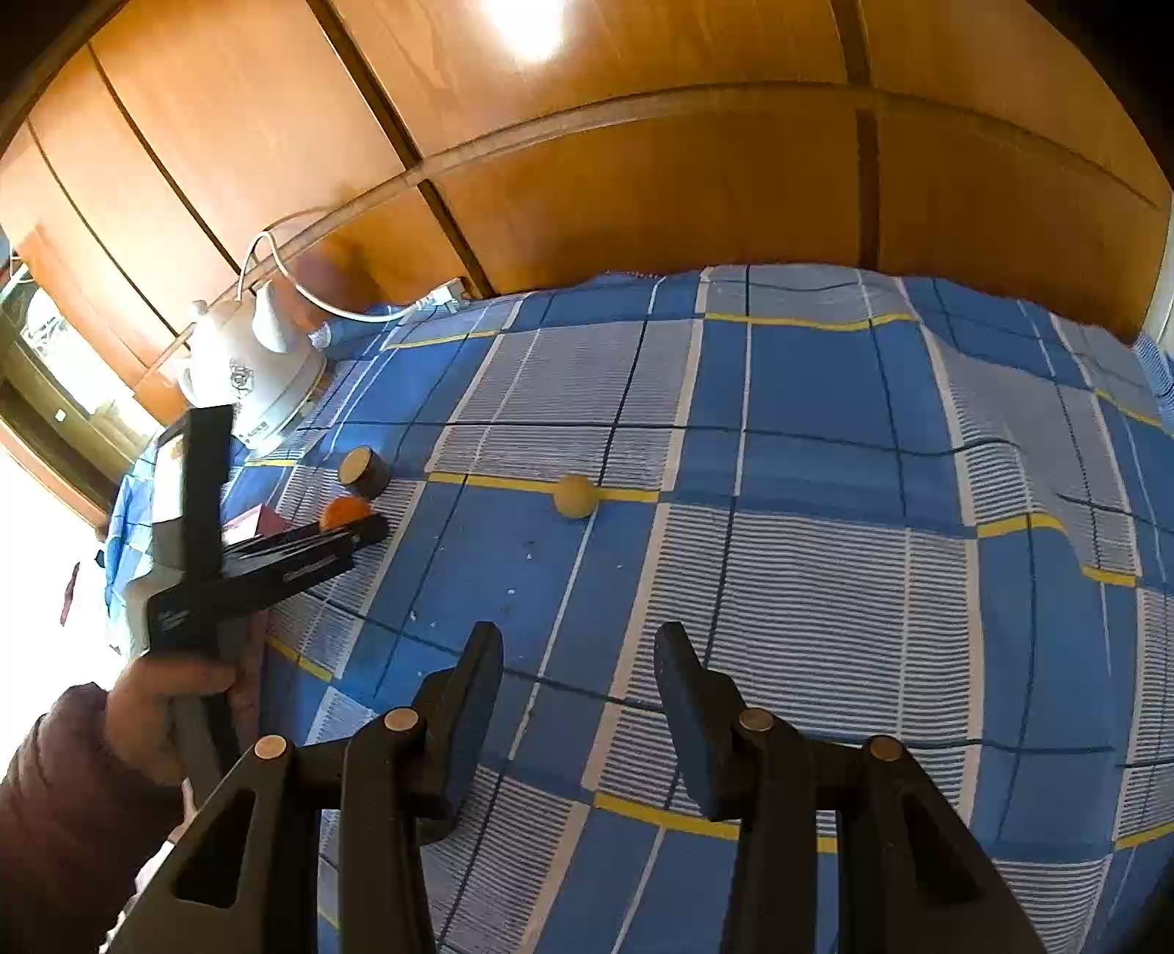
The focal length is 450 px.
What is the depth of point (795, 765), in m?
0.064
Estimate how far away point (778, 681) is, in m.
0.173
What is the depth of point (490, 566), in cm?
25.3
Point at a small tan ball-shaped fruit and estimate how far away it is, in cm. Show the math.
Position in the image: (577, 498)
Edges: (553, 496), (598, 496)
Size in the image = 598 - 553 = 45 px
Physical size ≈ 2.4 cm
Distance from the camera = focal length · physical size / size in the image = 450 · 2.4 / 45 = 24.0 cm
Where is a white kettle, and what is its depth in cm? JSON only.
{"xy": [250, 359], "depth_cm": 36.0}
